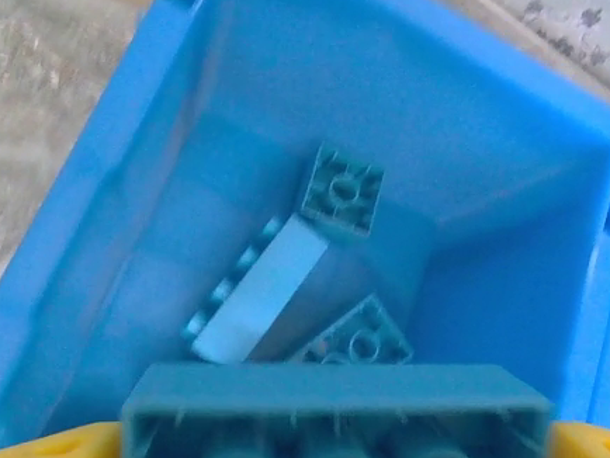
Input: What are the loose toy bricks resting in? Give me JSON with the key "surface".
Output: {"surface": "the bottom of a blue bin"}
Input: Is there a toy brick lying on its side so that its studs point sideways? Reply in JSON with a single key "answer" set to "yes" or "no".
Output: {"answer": "yes"}
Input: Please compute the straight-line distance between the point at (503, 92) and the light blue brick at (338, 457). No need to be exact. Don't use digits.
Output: five inches
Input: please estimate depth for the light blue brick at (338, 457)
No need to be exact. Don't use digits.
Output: three inches
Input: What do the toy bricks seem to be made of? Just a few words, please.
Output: Hard, shiny plastic
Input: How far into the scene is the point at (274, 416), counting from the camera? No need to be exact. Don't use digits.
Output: three inches
